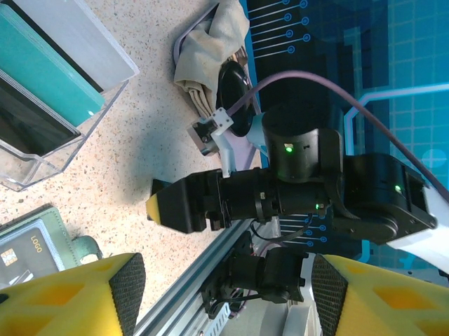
The axial distance from the jaws to the dark card at (27, 122) is 116 mm.
The logo sits 226 mm from the camera.
The side-to-side move that centers the gripper on the dark card at (27, 122) is 144 mm to the left.
Getting the fingertips onto the whitish-grey card at (77, 34) requires moving 114 mm to the left, 70 mm up and 156 mm forward.
The left/right displacement of the logo relative to the tool tip is 160 mm to the left.
